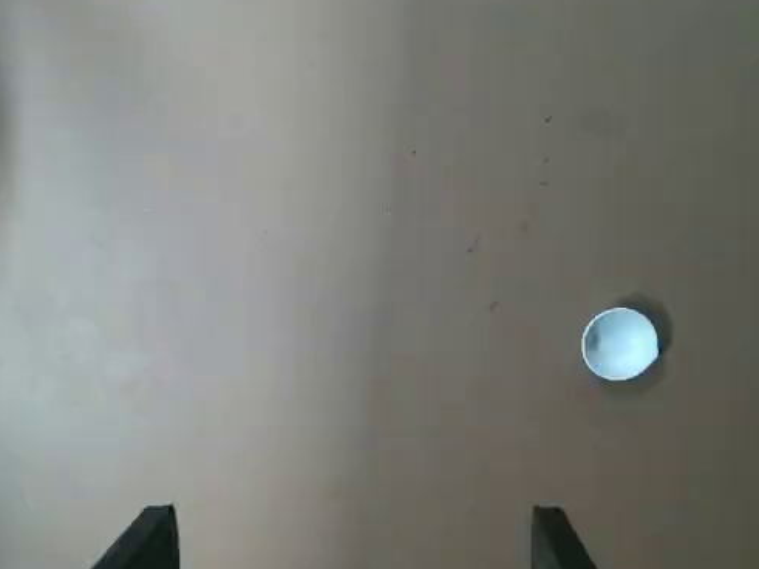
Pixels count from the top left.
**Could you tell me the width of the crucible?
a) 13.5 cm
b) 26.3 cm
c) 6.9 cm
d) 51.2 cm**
c) 6.9 cm

